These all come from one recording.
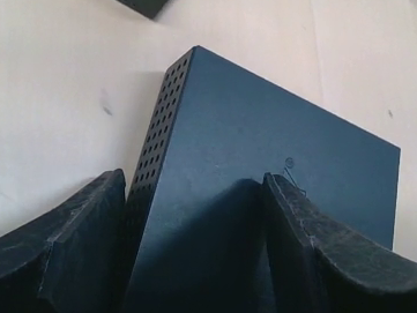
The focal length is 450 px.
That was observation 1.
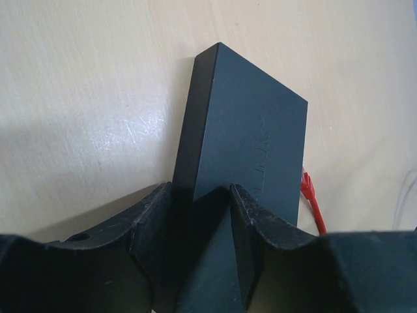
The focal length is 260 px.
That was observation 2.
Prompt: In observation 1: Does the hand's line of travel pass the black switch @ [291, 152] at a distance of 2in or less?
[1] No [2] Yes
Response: 2

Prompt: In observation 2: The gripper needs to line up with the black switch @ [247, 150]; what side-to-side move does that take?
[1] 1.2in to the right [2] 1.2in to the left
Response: 1

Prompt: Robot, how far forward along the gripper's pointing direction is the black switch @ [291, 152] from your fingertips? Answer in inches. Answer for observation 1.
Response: 0.4in

